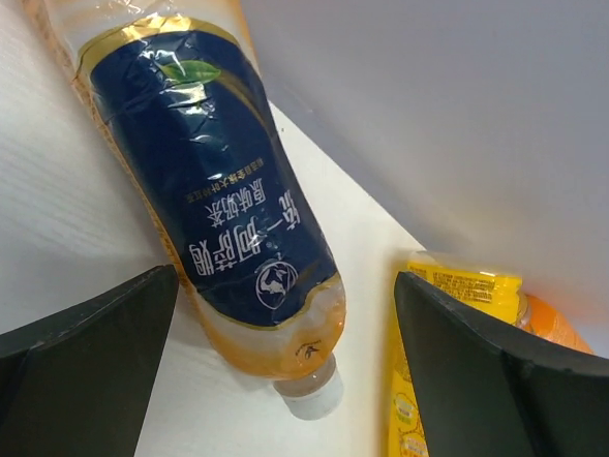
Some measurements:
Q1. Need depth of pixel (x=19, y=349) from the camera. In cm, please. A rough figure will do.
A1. 7 centimetres

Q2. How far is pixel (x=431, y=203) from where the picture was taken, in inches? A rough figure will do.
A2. 10 inches

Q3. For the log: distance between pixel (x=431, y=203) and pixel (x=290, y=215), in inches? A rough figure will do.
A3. 6 inches

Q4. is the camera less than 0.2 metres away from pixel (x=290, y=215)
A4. yep

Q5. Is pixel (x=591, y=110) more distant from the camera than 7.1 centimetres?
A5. yep

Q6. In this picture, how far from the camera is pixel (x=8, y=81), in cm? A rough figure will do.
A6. 14 centimetres

